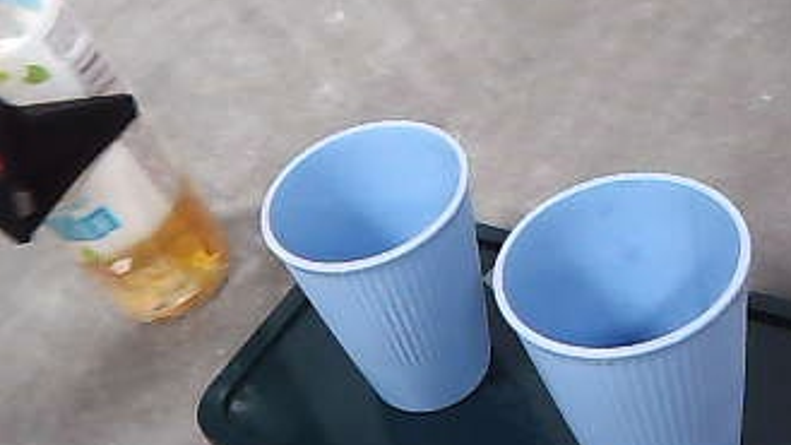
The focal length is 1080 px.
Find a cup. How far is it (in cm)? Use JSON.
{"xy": [619, 277], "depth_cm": 40.5}
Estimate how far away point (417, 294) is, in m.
0.41
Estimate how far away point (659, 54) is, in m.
0.60
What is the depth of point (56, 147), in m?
0.45
